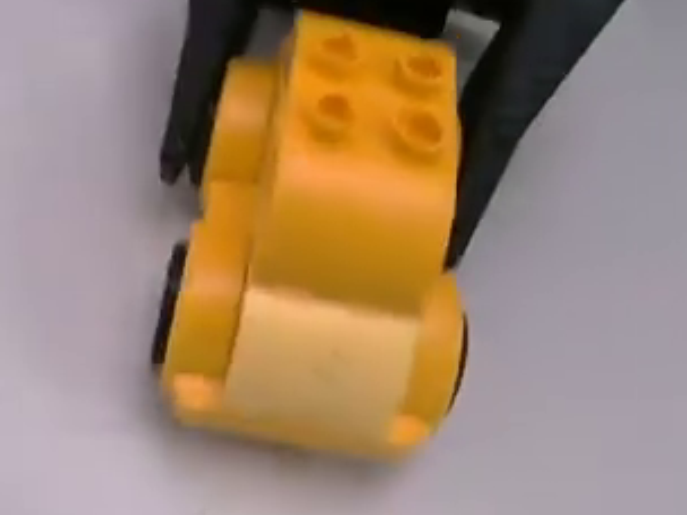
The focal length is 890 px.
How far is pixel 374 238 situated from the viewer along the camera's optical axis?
153mm

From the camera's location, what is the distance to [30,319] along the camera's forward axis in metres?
0.190

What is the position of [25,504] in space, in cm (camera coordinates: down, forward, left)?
(4.9, 16.7, 6.2)

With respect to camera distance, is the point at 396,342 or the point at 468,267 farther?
the point at 468,267

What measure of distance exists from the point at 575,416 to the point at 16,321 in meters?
0.129

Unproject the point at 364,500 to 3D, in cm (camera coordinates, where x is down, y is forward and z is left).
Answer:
(5.1, 18.6, -0.4)

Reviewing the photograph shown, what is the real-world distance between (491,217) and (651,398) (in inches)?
2.36

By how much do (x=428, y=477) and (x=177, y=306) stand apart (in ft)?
0.225

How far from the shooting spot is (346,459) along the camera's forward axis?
0.190m

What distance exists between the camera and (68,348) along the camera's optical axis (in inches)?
7.41

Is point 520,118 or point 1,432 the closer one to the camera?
point 1,432

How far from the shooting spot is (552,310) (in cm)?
22.6

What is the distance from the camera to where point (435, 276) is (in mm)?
158

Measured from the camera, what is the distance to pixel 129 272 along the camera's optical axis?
0.664 feet

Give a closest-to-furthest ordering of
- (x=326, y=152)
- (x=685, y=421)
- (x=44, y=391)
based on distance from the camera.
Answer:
1. (x=326, y=152)
2. (x=44, y=391)
3. (x=685, y=421)

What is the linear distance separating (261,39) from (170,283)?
95mm

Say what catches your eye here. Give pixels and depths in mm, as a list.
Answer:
- yellow car (358, 197): 152 mm

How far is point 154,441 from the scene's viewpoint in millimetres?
181
